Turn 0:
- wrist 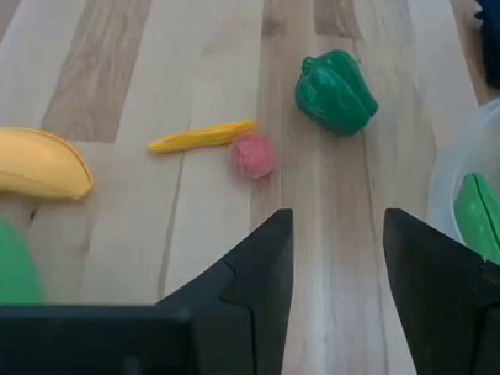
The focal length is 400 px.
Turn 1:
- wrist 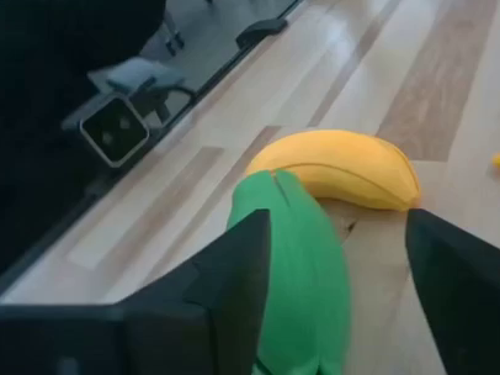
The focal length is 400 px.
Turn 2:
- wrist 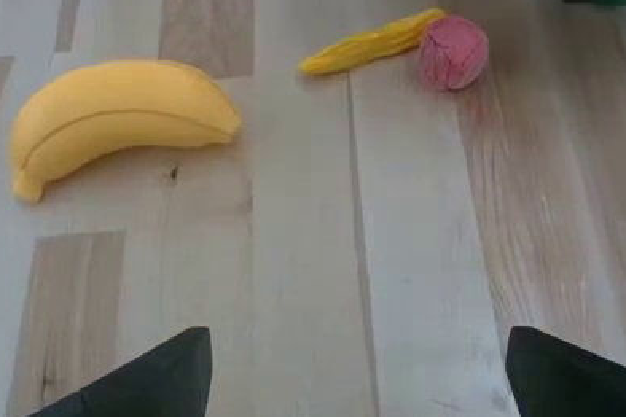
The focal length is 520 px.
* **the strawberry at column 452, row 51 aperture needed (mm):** 27
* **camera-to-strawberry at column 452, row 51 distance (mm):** 206
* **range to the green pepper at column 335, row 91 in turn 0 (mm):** 251
